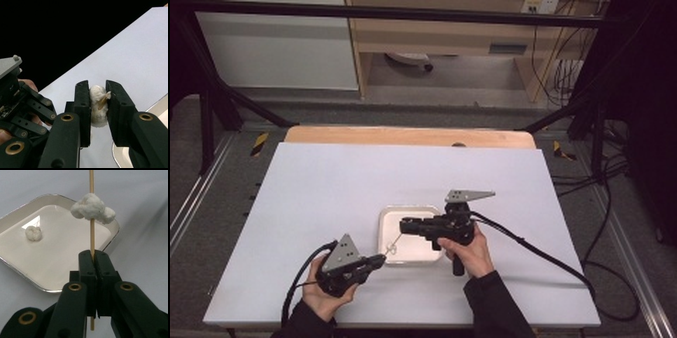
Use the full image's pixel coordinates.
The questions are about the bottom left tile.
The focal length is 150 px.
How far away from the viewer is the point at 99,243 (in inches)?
8.62

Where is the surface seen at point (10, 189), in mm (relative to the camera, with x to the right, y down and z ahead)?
(-152, -134, 304)

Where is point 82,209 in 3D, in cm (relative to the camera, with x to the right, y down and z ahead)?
(-0.1, -2.4, 8.2)

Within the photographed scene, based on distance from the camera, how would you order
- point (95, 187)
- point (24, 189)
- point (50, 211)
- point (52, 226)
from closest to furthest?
1. point (52, 226)
2. point (50, 211)
3. point (24, 189)
4. point (95, 187)

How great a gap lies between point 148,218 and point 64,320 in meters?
0.264

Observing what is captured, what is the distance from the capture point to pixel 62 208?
26.7 cm

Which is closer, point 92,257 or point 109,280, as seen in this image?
point 109,280

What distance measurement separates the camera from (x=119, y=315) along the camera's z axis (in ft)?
0.217

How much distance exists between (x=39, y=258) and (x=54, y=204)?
12.3 centimetres

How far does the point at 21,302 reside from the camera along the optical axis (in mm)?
156

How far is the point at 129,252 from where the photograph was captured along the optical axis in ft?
0.701

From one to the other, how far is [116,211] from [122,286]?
9.09 inches

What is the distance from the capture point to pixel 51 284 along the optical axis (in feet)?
0.560

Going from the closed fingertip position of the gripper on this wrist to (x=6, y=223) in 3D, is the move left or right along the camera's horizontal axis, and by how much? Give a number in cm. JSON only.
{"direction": "left", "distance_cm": 11.9}

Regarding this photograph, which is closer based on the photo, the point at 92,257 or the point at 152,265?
the point at 92,257

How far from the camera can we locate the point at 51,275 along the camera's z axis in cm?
17.7

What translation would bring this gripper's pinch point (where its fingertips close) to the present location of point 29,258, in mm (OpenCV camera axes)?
(-73, -2, 77)

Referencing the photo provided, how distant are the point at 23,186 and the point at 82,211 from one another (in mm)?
291

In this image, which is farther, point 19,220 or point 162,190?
point 162,190

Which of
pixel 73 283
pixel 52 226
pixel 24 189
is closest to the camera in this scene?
pixel 73 283

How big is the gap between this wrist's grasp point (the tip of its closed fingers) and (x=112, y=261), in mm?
93

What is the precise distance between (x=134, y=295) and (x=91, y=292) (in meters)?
0.022

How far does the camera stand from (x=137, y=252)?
0.703 ft

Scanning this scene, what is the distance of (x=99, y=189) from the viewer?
32.8 cm

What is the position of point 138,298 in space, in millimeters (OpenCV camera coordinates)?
(21, 17, 60)

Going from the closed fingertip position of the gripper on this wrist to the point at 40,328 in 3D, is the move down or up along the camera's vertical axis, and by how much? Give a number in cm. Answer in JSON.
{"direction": "down", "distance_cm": 1.8}

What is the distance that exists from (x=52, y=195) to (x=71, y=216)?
0.053 metres
